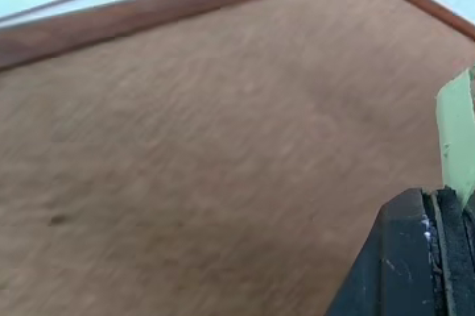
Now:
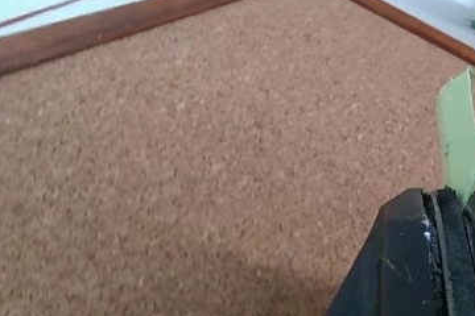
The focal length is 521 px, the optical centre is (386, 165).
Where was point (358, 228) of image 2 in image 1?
hidden
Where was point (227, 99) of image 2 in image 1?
[289, 83]
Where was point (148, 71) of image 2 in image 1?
[215, 52]
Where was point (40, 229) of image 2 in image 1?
[131, 197]
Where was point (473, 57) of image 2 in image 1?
out of view
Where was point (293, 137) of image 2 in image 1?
[353, 124]
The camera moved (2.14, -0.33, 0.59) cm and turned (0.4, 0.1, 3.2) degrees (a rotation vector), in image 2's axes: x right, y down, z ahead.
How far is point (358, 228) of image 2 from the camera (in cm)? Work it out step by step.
In image 1: hidden, so can't triangulate
Estimated depth: about 17.3 cm
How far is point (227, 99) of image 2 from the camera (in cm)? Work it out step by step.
In image 1: (289, 83)
Lens distortion: small
Without the rotation = (289, 83) rotated by (-0.4, -0.1, -3.2) degrees = (284, 92)
Disparity in x = 284 - 227 = 57 px
Pixels from centre = 284 - 386 = -102 px
Depth = (focal length * move right - pixels from centre * move ahead) / disparity = (521 * 2.14 - (-102) * 0.59) / 57 = (1114.94 - (-60.18)) / 57 = 1175.12 / 57 = 20.6 cm
